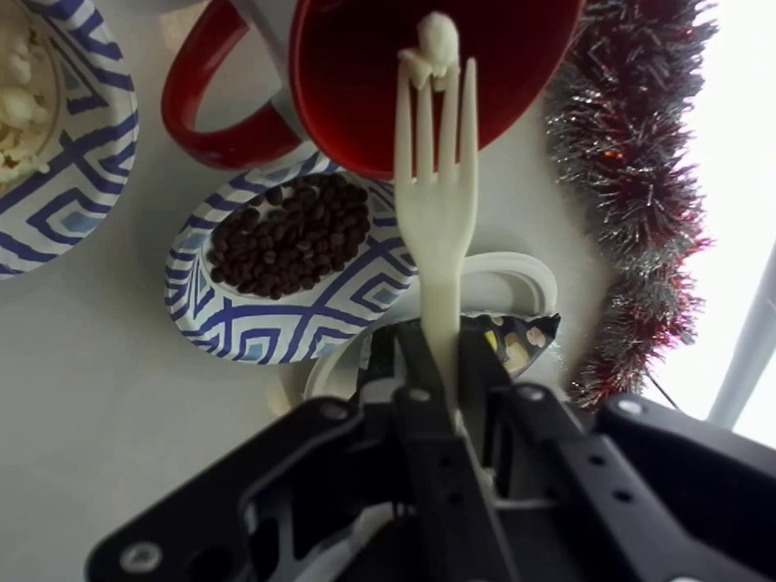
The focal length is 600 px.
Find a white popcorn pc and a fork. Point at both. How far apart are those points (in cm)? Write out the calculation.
White popcorn pc: pixel (438, 46), depth ≈ 15.8 cm
Fork: pixel (438, 215), depth ≈ 17.0 cm
Gap in the image plane ≈ 4.4 cm
Depth gap = 17.0 - 15.8 = 1.2 cm
Total distance = √(gap in the image plane² + depth gap²) = √(4.4² + 1.2²) = 4.6 cm
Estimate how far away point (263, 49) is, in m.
0.26
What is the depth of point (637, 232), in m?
0.41
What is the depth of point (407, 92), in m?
0.17
